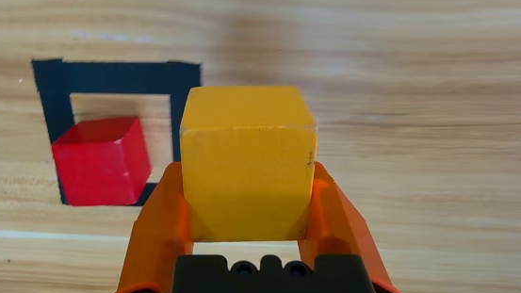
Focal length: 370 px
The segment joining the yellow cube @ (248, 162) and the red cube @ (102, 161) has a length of 0.117 metres.
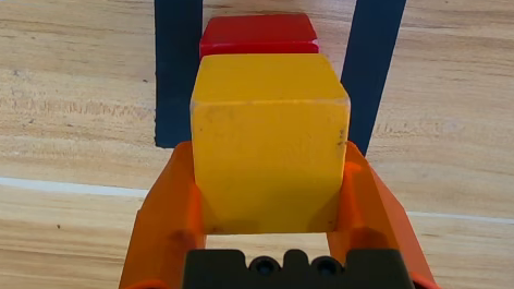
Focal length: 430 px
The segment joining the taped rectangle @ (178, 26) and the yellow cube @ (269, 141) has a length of 0.092 metres.
